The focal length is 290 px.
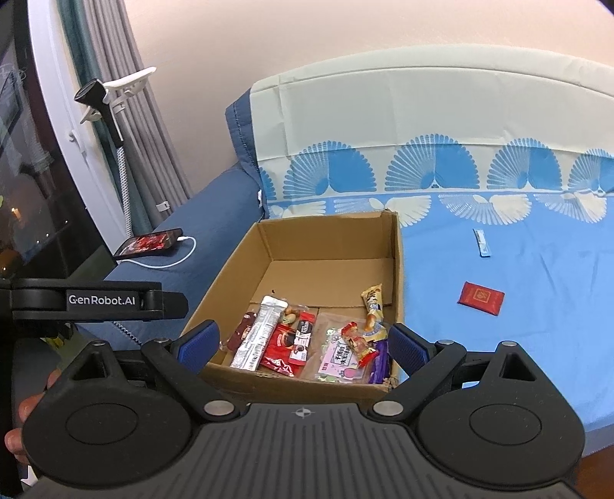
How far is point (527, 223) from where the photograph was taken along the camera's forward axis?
20.89 inches

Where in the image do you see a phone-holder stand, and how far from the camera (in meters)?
(104, 104), 0.630 meters

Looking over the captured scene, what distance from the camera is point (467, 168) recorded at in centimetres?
66.5

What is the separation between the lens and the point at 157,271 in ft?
1.568

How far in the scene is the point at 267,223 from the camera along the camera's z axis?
1.873ft

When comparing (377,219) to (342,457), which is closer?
(342,457)

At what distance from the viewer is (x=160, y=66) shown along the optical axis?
2.841 feet

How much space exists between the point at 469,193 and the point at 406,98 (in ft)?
1.000

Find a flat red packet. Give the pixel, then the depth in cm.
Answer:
(481, 297), 42.5 cm

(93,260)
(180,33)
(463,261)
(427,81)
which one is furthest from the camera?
(93,260)

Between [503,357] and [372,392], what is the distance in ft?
0.654

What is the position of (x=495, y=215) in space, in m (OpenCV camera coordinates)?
(0.468, -0.101, 0.590)

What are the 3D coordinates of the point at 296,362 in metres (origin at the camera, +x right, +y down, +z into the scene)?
(-0.011, 0.148, 0.387)

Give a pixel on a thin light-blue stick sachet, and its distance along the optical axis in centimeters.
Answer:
(481,243), 52.9 centimeters

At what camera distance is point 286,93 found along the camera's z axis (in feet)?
2.350

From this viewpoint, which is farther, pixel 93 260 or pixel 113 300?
pixel 93 260

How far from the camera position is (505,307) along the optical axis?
393 mm

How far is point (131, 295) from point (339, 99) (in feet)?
2.407

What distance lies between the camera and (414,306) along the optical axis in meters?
0.466

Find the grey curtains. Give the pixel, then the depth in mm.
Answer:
(150, 130), 948 mm

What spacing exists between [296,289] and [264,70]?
0.765 meters

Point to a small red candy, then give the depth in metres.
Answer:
[354,339], 0.382 metres

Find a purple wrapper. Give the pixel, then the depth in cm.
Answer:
[380, 362], 34.3 cm
